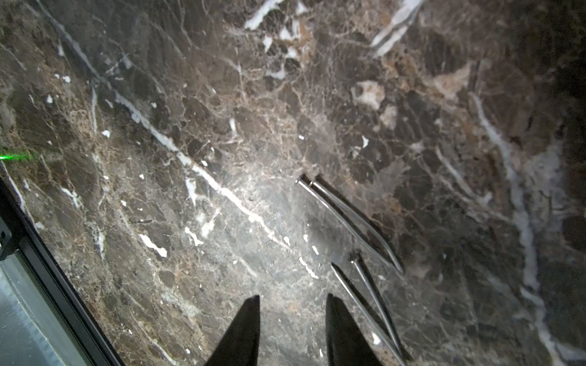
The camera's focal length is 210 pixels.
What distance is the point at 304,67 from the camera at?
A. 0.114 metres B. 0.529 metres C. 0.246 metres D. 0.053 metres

A

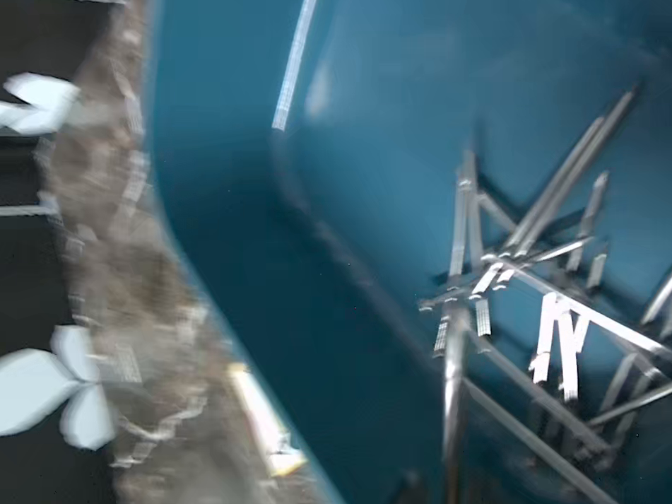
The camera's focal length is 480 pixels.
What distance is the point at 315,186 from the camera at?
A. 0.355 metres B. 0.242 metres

B

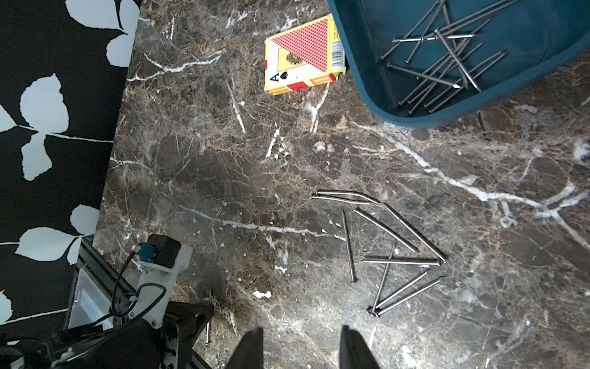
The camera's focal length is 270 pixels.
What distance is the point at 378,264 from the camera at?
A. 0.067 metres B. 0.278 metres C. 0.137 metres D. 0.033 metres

B

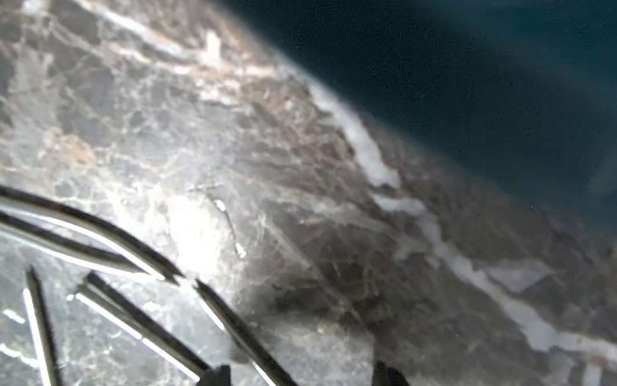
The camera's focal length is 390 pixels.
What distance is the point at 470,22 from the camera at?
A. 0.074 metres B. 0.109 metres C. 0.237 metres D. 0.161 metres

A

